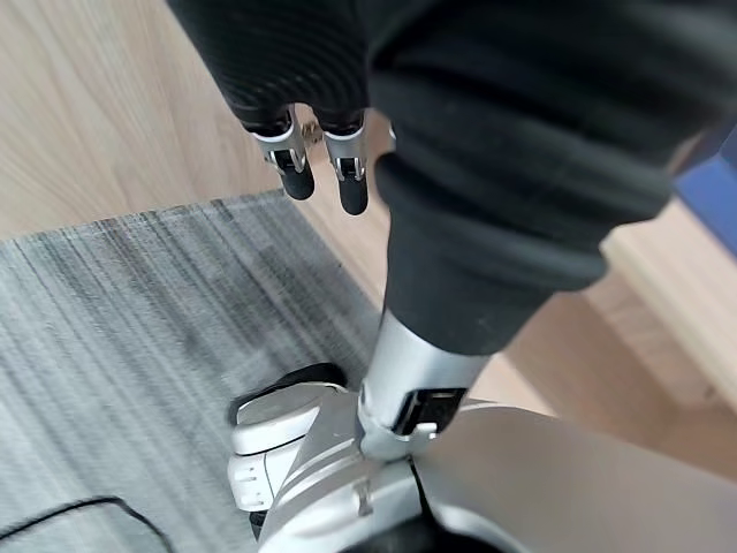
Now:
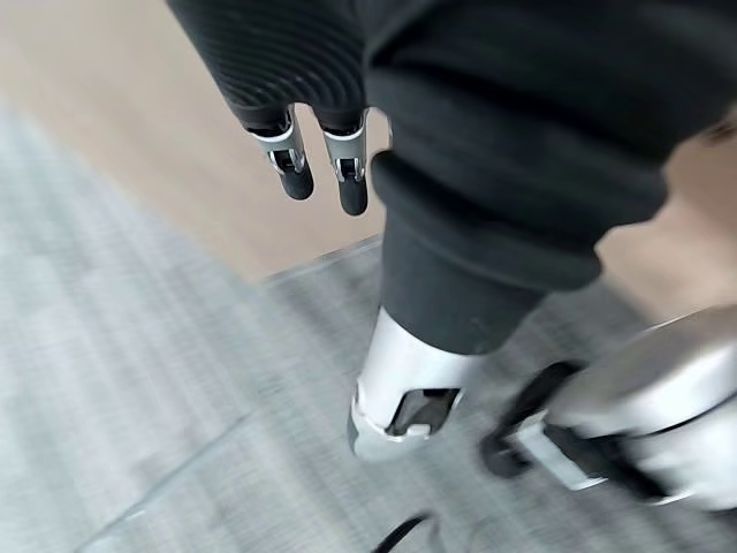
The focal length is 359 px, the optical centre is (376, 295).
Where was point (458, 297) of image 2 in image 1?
on the gripper
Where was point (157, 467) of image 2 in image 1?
out of view
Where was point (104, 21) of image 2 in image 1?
out of view
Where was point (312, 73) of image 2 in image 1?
on the gripper
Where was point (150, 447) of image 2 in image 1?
out of view
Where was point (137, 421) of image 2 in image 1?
out of view
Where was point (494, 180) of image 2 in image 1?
on the gripper
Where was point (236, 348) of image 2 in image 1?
out of view
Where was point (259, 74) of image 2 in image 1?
on the gripper
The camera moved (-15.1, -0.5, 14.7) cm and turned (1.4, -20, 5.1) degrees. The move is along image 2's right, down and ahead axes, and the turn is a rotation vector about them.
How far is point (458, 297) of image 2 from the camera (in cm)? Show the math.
Same point in image 1: it moves with the camera, so can't triangulate
Estimated depth: about 7.0 cm
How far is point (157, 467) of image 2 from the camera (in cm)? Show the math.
Same point in image 1: out of view, so can't triangulate
Estimated depth: about 48.6 cm
